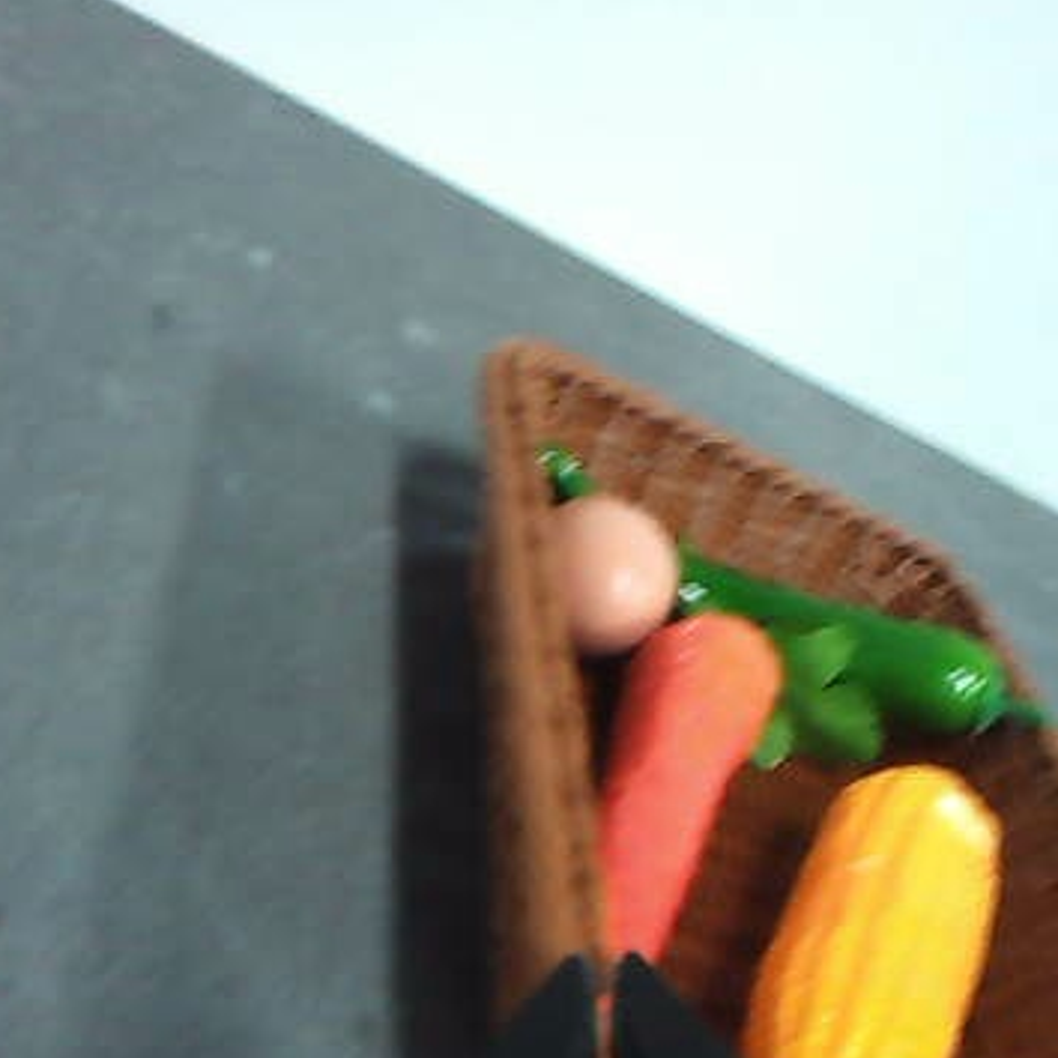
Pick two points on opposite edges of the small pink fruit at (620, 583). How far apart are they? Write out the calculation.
True size ~ 4.5 cm
Edge pixels: (594, 494), (638, 640)
Size in the image = sqrt((638 - 594)**2 + (640 - 494)**2) = 152 px
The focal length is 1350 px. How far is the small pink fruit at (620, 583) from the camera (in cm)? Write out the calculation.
Depth = focal length * true size / size in the image = 1350 * 4.5 / 152 = 40.0 cm
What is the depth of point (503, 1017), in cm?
27.4
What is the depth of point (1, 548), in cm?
31.8
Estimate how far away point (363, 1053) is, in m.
0.27
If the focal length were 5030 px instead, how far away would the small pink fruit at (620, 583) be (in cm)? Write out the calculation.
Depth = focal length * true size / size in the image = 5030 * 4.5 / 152 = 148.9 cm
